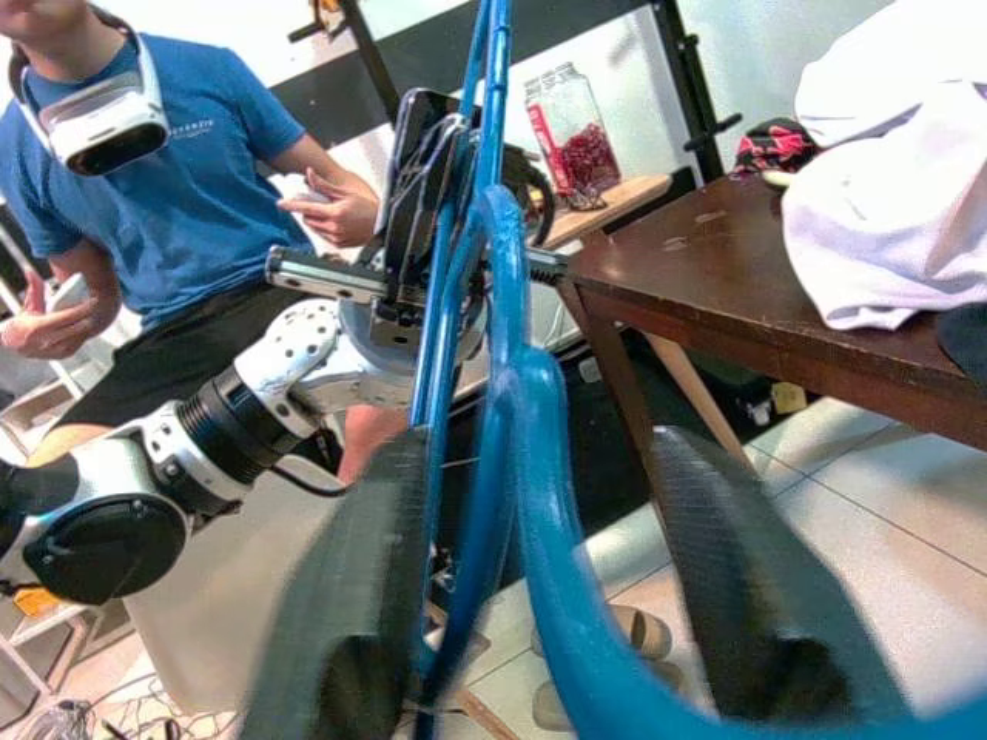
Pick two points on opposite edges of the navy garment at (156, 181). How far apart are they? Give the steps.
Real span ≈ 48.3 cm
Opposite edges: (32, 246), (287, 114)
Span in the image = √((287 - 32)² + (246 - 114)²) = 287 px
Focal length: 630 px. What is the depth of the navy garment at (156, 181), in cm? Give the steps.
Depth = focal length × real span / span in the image = 630 × 48.3 / 287 = 106.0 cm
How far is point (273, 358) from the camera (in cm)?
32.3
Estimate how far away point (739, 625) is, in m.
0.075
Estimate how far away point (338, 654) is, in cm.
6.8
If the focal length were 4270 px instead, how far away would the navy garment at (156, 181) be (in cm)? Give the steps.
Depth = focal length × real span / span in the image = 4270 × 48.3 / 287 = 718.6 cm
